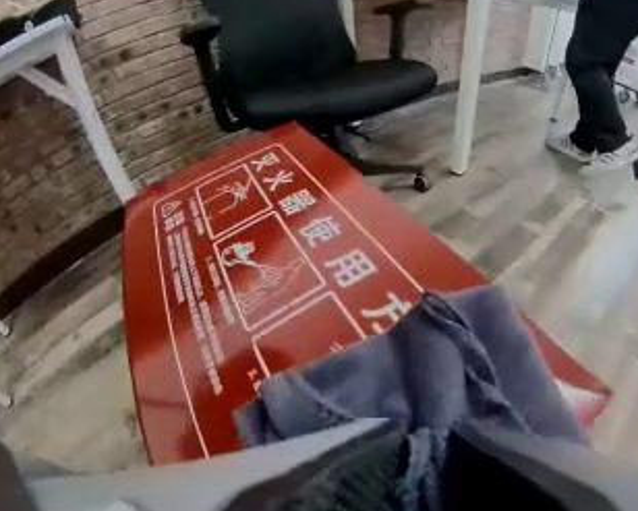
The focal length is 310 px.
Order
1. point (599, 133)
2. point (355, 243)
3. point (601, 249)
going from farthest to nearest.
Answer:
point (599, 133)
point (601, 249)
point (355, 243)

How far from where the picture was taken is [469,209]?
101.4 centimetres

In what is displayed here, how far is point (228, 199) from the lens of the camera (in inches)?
10.14

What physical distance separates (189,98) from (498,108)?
5.822 feet

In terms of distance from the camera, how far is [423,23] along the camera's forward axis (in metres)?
1.554

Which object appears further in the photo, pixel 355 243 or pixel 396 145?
pixel 396 145

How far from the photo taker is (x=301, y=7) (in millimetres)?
964

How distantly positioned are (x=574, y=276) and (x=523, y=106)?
5.387ft

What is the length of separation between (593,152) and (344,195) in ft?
5.191

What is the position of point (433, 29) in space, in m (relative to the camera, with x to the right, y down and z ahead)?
(0.604, -1.415, 1.610)

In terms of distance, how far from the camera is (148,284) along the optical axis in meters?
0.216

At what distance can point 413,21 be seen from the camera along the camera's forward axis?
1.515 metres

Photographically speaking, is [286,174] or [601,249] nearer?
[286,174]

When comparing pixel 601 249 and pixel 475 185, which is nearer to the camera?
pixel 601 249

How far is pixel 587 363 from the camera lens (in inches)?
21.12

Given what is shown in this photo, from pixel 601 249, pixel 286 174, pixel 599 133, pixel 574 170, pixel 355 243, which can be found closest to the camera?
pixel 355 243

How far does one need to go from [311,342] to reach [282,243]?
76mm

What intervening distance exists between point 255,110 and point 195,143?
81.8cm

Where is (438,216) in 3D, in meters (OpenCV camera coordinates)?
(0.401, -0.141, 1.017)

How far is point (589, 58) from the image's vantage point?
79.2 centimetres

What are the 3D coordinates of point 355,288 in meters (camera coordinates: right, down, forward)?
(0.018, 0.017, 0.165)

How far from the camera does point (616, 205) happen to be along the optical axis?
0.890 meters

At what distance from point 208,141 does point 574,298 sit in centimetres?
150.1
